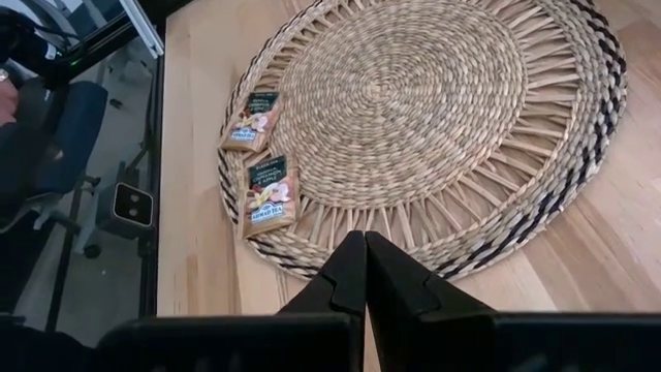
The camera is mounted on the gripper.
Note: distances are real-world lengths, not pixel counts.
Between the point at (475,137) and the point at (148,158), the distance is 0.38 meters.
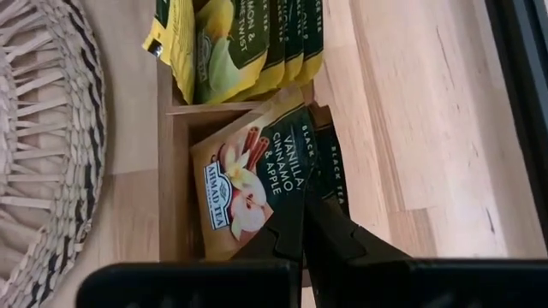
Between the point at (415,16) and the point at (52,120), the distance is 0.26 meters.
